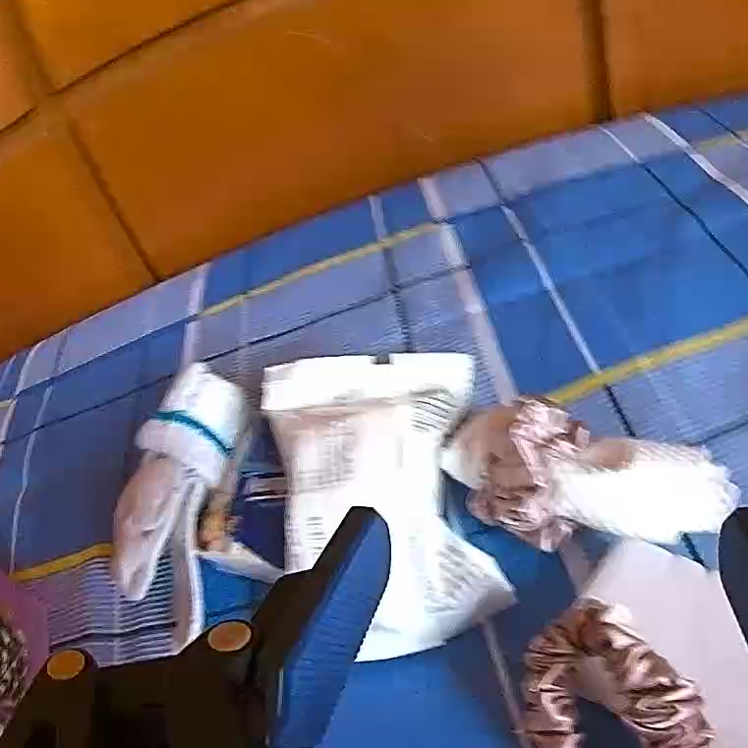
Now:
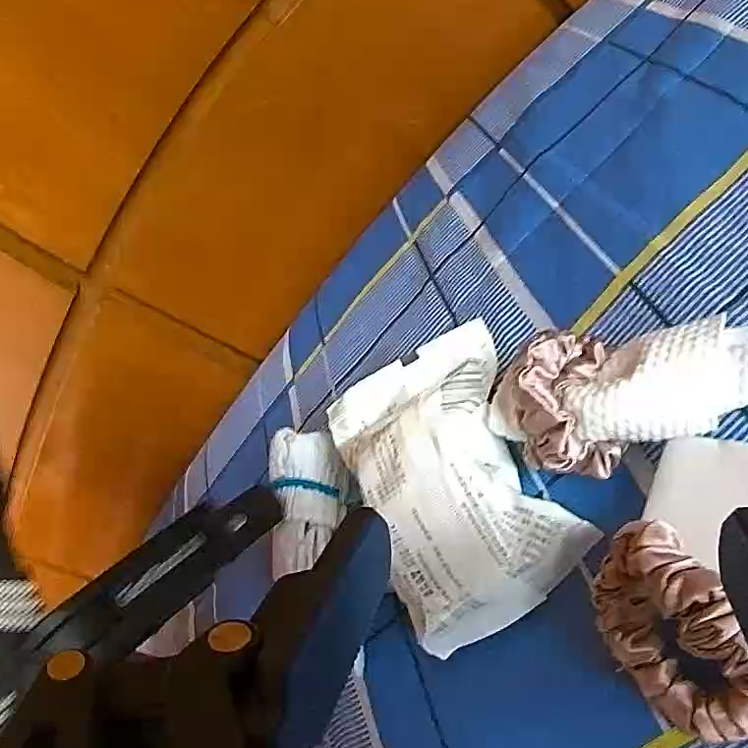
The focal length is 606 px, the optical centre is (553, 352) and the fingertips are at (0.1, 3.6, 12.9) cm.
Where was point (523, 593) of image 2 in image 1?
[425, 631]
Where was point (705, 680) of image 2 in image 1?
out of view
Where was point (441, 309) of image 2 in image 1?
[396, 325]
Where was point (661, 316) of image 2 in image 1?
[627, 426]
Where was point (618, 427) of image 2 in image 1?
[585, 510]
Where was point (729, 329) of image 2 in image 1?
[709, 463]
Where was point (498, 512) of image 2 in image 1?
[435, 546]
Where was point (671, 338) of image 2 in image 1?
[656, 451]
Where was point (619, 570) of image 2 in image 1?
[573, 638]
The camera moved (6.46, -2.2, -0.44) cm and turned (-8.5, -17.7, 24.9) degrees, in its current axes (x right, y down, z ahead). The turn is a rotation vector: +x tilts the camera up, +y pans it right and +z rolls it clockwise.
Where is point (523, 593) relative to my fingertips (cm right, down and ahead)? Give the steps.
Match in image 1: (425, 631)
Lens distortion: significant, but it mostly cancels in the depth
With the camera's turn undone = (425, 631) rotated by (8.5, 17.7, -24.9) degrees = (715, 520)
Disparity in x = 715 - 523 = 192 px
Pixels from centre = 715 - 553 = 162 px
Depth = (focal length * move right - pixels from centre * move ahead) / disparity = (606 * 6.46 - 162 * (-0.44)) / 192 = (3914.76 - (-71.28)) / 192 = 3986.04 / 192 = 20.8 cm
Right of the camera ~ -1.1 cm
Down from the camera ~ 8.7 cm
From the fingertips = (right, down, depth) - fingertips = (-1.1, 8.7, 20.8) - (0.1, 3.6, 12.9) = (-1.2, 5.1, 7.9) cm
Between the fingers? no
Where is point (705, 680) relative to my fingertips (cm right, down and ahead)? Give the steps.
Match in image 1: out of view, so can't triangulate
Estimated depth ~ 15.4 cm
Right of the camera ~ 4.4 cm
Down from the camera ~ 9.6 cm
From the fingertips = (right, down, depth) - fingertips = (4.4, 9.6, 15.4) - (0.1, 3.6, 12.9) = (4.3, 6.0, 2.5) cm
Between the fingers? no
